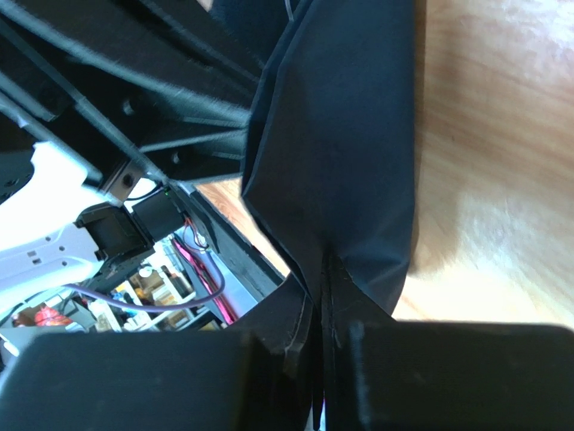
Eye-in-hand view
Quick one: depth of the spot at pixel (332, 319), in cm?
8.2 centimetres
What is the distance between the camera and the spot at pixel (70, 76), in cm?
12.7 centimetres
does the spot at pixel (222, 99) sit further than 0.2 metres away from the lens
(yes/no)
no
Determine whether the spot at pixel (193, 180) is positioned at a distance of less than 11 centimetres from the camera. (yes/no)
no
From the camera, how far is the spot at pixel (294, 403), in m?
0.059 metres
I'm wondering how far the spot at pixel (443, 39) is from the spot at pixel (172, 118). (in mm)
101 millimetres
